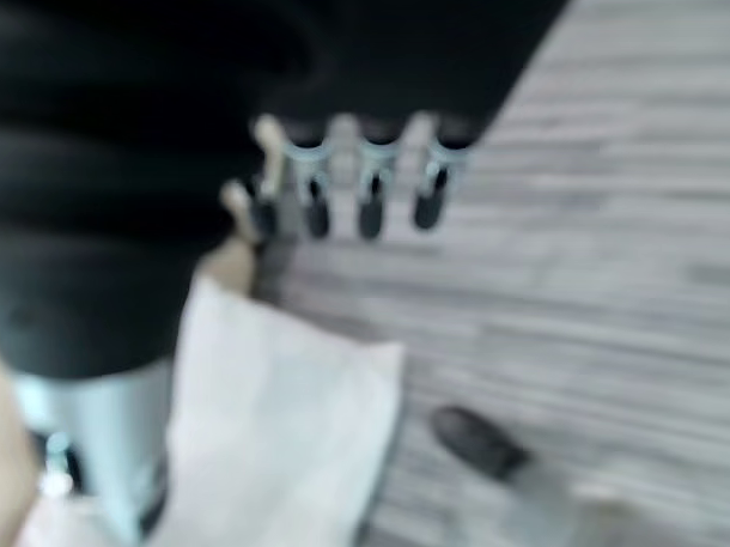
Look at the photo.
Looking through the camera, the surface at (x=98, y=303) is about 0.09 m away.
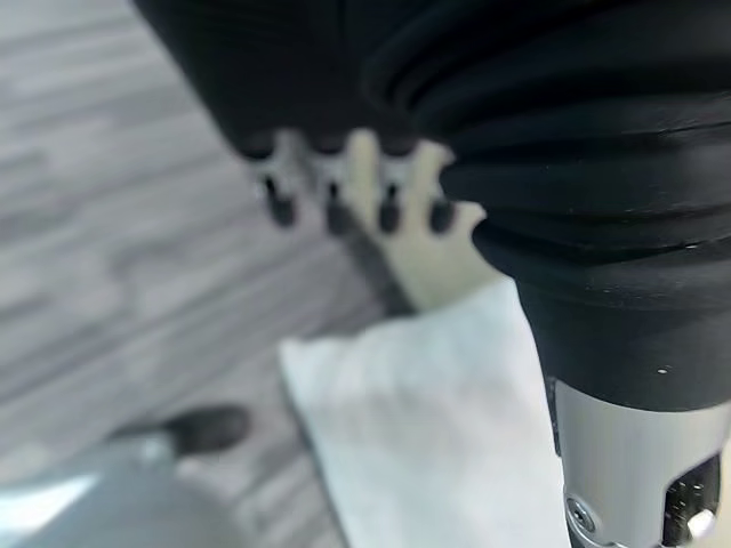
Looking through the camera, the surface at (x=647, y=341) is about 0.08 m away.
